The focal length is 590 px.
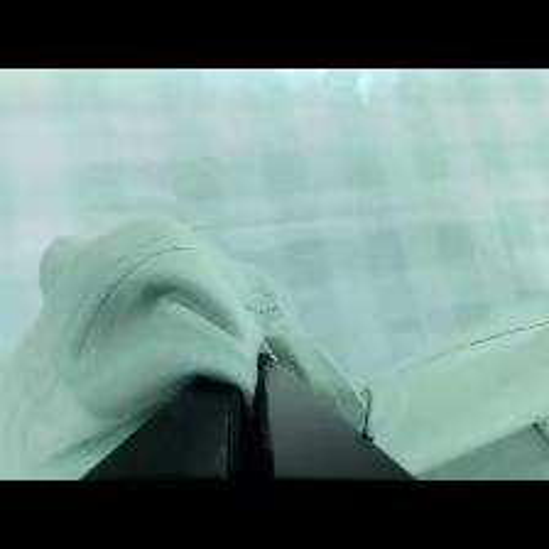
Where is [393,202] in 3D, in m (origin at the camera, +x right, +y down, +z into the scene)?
(0.124, -0.074, 0.531)

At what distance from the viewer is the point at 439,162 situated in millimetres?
552

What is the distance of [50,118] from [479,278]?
1.256ft

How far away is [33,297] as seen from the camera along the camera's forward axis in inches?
15.71

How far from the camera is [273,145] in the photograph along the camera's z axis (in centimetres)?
50.2

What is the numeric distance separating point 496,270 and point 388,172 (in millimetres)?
133

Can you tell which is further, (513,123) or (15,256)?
(513,123)

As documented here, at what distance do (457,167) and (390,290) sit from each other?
15.1 centimetres

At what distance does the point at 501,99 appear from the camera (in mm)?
600

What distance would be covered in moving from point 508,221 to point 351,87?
0.196 meters

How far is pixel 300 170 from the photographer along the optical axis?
0.506m

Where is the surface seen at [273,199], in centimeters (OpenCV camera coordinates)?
(1.4, -7.0, 48.8)

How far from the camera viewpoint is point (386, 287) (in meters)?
0.497

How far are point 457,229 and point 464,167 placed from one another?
6.6cm

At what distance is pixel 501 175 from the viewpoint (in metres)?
0.574

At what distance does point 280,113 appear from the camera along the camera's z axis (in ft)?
1.666

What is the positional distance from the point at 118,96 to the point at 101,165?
57 mm

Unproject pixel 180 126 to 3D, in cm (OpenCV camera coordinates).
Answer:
(-6.0, -12.6, 47.0)

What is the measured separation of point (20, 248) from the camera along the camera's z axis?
40.6cm

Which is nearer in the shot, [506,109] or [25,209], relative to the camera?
[25,209]

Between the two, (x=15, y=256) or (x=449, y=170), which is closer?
(x=15, y=256)
